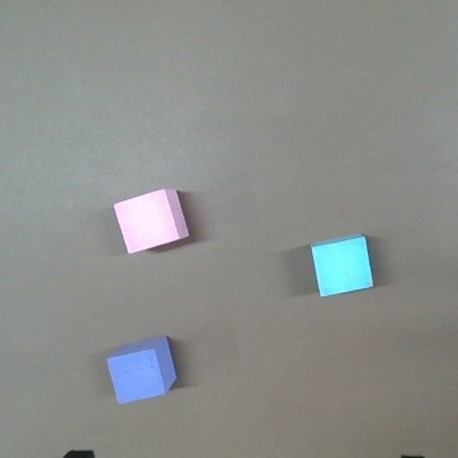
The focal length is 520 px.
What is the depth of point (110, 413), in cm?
69.3
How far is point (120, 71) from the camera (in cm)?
61.8
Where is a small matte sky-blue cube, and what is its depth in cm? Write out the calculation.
Pixel: (343, 260)
Endpoints: (315, 270), (369, 260)
Apparent span = sqrt((369 - 315)**2 + (270 - 260)**2) = 55 px
Actual span ~ 6.4 cm
Depth = focal length * actual span / apparent span = 520 * 6.4 / 55 = 60.5 cm
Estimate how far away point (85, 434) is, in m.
0.700
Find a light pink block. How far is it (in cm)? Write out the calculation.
Pixel: (150, 218)
Endpoints: (121, 229), (181, 211)
Apparent span = sqrt((181 - 121)**2 + (229 - 211)**2) = 63 px
Actual span ~ 7.2 cm
Depth = focal length * actual span / apparent span = 520 * 7.2 / 63 = 59.4 cm
